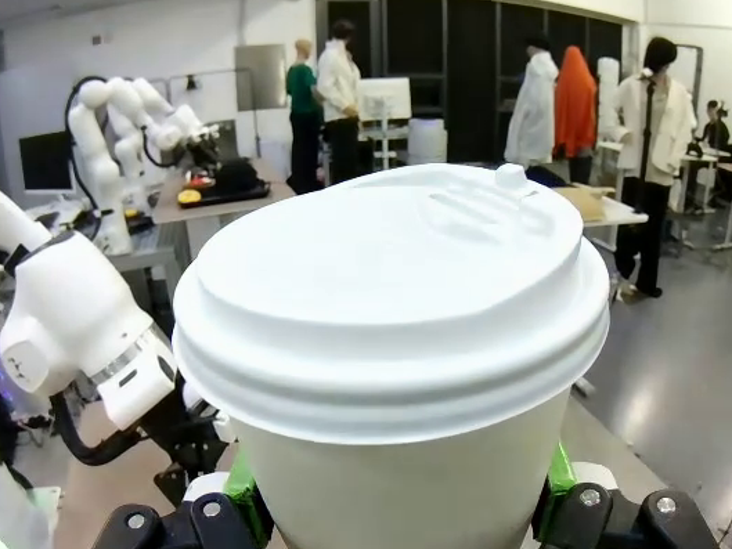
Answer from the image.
### Taking point [51, 282] as the closer one, how much farther is point [151, 472] (m)? Digits only.
0.28

### Compute the norm of the vector from point [51, 282] to point [569, 32]. Use m. Digits only.
8.10

### whether point [630, 10] is farther from the viewer than point [241, 176]
Answer yes or no.
yes

### Distance, point [132, 425] to point [151, 472] (m)? Digits only.
0.32

### Estimate depth: point [569, 32]. Use m. Digits only.
6.72

### Who's closer to the camera, point [132, 425] or point [303, 154]?
point [132, 425]

